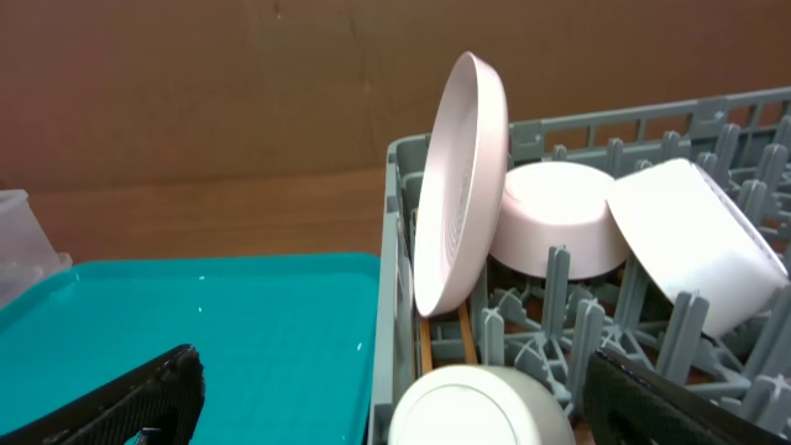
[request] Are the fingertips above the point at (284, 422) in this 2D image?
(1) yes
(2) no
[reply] 1
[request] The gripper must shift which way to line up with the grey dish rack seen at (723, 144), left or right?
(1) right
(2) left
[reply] 1
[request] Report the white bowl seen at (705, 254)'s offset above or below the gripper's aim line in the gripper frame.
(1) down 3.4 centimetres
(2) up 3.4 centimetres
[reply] 1
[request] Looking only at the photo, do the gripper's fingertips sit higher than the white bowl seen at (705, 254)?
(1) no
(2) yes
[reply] 1
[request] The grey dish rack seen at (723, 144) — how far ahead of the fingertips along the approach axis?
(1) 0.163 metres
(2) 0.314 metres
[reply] 2
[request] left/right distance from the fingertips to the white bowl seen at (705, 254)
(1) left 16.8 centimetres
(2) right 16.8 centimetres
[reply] 2
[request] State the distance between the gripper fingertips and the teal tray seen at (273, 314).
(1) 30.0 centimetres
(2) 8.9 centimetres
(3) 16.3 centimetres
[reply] 1
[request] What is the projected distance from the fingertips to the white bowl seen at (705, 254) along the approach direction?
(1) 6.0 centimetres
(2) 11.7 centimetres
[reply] 2
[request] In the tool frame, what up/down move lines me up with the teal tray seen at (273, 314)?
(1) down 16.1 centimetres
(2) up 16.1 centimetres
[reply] 1
